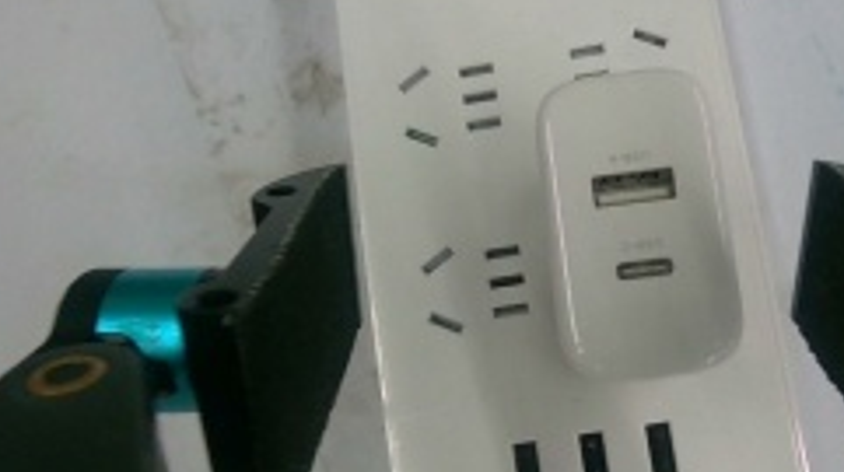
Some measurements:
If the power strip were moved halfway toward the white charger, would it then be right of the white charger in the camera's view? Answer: no
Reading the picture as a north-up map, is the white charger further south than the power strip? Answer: yes
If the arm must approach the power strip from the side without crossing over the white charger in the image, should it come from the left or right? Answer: left
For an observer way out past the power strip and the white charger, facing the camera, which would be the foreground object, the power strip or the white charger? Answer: the power strip
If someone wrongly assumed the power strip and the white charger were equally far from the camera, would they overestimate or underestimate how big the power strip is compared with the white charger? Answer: underestimate
